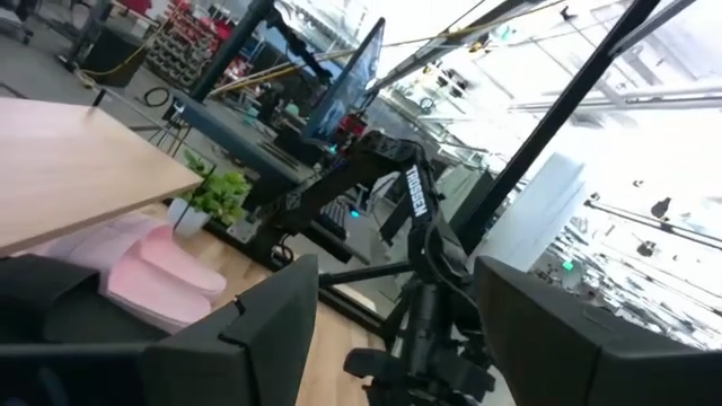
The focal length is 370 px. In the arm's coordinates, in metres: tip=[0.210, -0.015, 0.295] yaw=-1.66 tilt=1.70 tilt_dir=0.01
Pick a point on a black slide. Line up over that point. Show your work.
Black slide: pixel (56, 310)
Spot straight below the gripper: below the image
Error right in the image ≈ -0.182 m
Error up in the image ≈ 0.235 m
Image right, in the arm's axes = (cos(yaw), sin(yaw)) = (cos(-1.66), sin(-1.66)) = (-0.089, -0.996)
Image up, in the arm's axes = (-sin(yaw), cos(yaw)) = (0.996, -0.089)
Move = error right · image right + error up · image up = -0.182 · (-0.089, -0.996) + 0.235 · (0.996, -0.089) = (0.250, 0.160) m
New position = tip + move = (0.210, -0.015) + (0.250, 0.160) = (0.460, 0.145) m
Length of the move = √(0.250² + 0.160²) = 0.297 m
Lined up before the move (within 0.02 m)? 0.297 ≥ 0.02, so no
